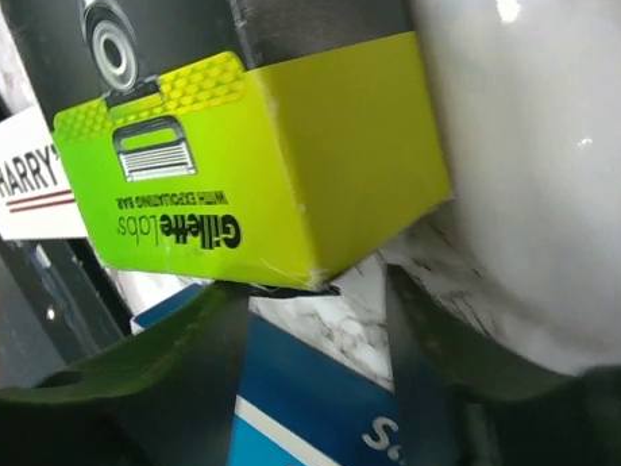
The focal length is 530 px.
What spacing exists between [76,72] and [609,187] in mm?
128

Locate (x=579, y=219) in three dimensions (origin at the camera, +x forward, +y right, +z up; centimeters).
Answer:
(11.9, 6.2, 0.3)

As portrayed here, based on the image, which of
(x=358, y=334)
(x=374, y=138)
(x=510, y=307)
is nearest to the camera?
(x=374, y=138)

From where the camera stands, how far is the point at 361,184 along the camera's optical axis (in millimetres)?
107

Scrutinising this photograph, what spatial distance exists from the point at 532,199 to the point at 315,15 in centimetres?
6.7

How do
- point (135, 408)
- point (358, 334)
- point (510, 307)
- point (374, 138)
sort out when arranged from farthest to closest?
point (358, 334) > point (510, 307) > point (374, 138) > point (135, 408)

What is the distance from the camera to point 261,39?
0.089 metres

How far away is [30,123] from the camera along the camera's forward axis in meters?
0.220

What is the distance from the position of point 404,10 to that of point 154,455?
102mm

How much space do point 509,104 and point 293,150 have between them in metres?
0.056

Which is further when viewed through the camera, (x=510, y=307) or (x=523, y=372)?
(x=510, y=307)

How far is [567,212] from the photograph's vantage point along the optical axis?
0.392 ft

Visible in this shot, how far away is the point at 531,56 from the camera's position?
111 millimetres

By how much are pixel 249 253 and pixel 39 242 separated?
0.309m

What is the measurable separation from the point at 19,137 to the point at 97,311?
14.5 cm

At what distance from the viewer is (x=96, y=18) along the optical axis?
116mm

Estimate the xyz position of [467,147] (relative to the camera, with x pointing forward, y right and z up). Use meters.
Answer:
(0.130, 0.039, 0.021)

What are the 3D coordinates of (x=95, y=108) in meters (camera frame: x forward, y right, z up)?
(0.132, -0.053, 0.031)

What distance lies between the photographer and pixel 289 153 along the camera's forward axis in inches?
3.72

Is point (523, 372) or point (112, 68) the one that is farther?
point (112, 68)

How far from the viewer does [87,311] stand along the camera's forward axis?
0.357 m

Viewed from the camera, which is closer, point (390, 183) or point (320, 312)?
point (390, 183)

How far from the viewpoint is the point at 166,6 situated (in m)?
0.099
